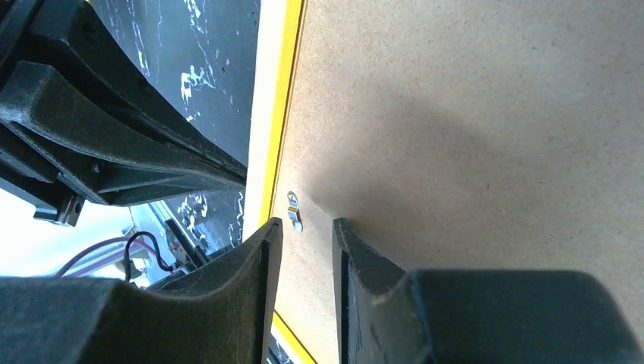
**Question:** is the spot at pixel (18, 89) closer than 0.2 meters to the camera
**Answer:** Yes.

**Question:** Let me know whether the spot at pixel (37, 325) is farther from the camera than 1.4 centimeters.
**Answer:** Yes.

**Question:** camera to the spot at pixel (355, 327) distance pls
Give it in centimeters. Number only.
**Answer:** 7.9

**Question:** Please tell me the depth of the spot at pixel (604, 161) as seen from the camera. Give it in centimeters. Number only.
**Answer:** 7.6

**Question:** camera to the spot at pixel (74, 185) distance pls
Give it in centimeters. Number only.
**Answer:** 15.7

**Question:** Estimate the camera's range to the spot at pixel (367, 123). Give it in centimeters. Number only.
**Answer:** 12.2

